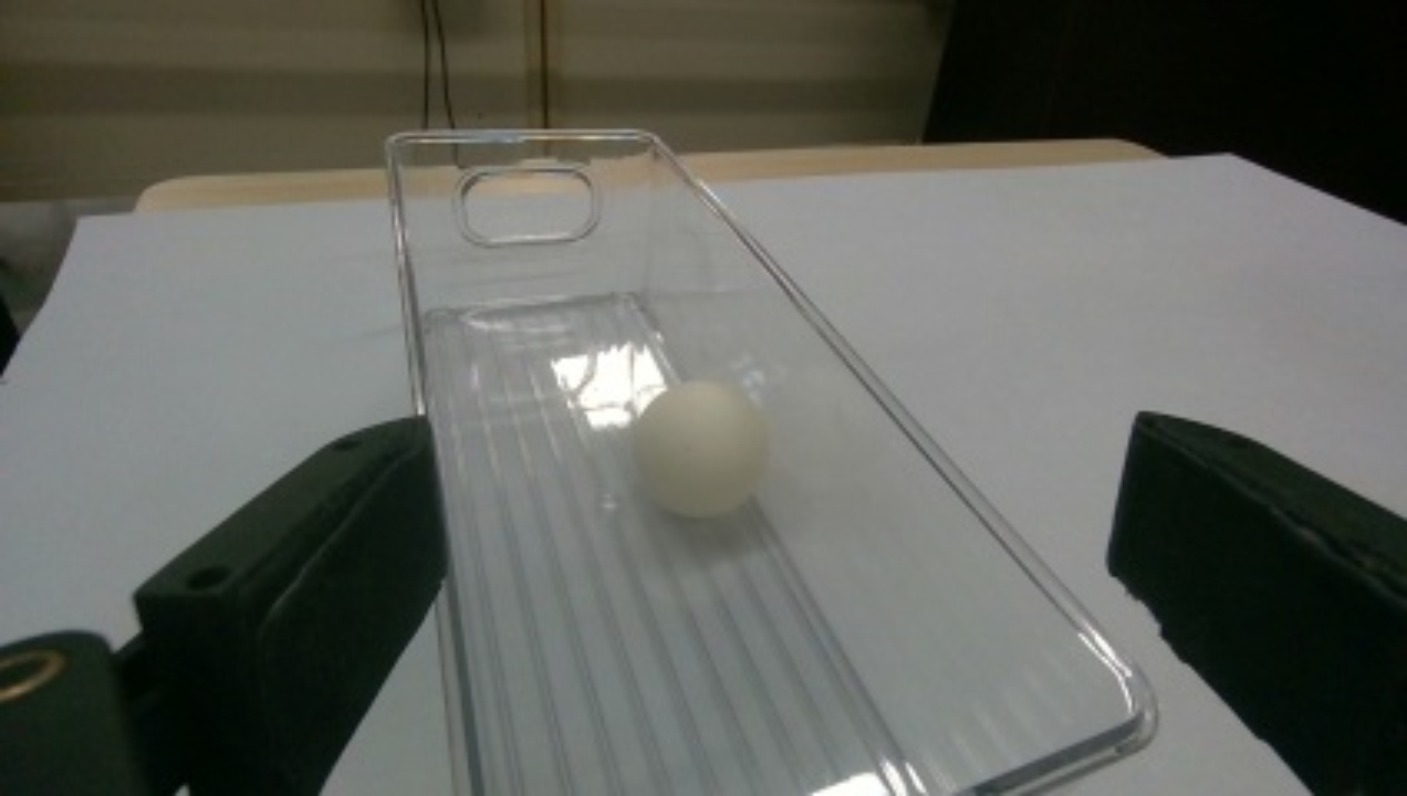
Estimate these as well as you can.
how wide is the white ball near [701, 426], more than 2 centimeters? Yes.
